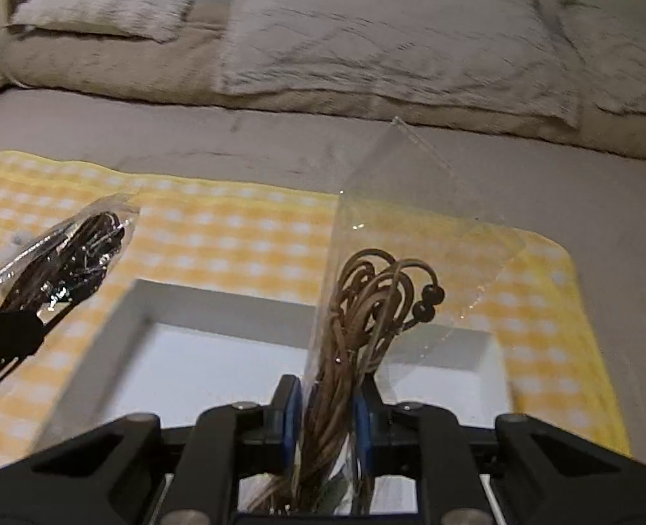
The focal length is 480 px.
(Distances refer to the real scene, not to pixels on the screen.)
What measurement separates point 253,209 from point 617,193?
1.995ft

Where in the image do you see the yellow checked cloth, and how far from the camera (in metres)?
[224, 231], 0.545 metres

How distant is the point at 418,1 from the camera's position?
0.88m

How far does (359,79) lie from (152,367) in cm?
63.9

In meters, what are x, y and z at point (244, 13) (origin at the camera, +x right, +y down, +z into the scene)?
(-0.158, -0.496, 0.856)

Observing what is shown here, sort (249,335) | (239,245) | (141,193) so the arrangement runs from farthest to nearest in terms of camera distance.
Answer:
1. (141,193)
2. (239,245)
3. (249,335)

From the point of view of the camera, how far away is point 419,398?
1.251 feet

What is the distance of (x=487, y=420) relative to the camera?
14.00 inches

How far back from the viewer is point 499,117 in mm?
826

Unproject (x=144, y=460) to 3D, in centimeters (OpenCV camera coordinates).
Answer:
(-3.2, 3.5, 7.6)

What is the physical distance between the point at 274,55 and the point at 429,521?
86.5cm

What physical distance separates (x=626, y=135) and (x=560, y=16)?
1.343 feet

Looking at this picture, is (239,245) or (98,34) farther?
(98,34)

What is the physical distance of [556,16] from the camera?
3.312 ft

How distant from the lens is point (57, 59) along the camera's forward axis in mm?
809

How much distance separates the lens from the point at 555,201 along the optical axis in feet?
2.19

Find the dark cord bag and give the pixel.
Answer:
(68,262)

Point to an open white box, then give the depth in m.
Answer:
(216, 299), 0.400 m

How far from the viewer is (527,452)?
72 millimetres

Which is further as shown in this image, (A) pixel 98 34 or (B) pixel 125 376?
(A) pixel 98 34
